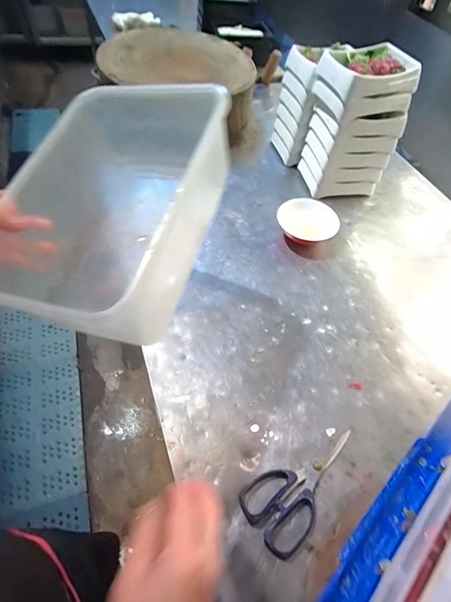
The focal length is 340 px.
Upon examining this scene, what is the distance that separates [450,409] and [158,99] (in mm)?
466

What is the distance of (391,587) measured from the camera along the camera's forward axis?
200 millimetres

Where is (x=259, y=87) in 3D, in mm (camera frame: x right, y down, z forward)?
(116, -721, 1143)

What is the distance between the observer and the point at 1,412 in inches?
45.87

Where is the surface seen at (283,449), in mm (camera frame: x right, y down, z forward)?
(78, 200, 457)

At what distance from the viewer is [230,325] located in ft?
1.831

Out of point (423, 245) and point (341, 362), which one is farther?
point (423, 245)

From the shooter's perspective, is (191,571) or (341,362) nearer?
(191,571)

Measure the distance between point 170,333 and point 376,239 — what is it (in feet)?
1.612

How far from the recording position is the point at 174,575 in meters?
0.230

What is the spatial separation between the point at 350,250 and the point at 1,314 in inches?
49.79

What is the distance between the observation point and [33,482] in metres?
1.065

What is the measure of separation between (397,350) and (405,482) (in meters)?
0.327

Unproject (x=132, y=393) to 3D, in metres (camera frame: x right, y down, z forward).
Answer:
(-0.337, 0.333, 1.222)

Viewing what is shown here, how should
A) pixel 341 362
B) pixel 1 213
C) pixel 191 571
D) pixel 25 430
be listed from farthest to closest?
pixel 25 430, pixel 341 362, pixel 1 213, pixel 191 571

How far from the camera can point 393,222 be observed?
30.06 inches

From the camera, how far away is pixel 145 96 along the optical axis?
0.422m

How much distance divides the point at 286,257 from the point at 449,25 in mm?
1459

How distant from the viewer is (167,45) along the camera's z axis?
35.17 inches

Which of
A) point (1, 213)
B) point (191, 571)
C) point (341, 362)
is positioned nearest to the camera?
point (191, 571)

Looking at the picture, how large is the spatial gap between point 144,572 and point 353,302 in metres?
0.507

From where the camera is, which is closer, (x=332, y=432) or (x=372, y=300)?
(x=332, y=432)

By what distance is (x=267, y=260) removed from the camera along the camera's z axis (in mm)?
661
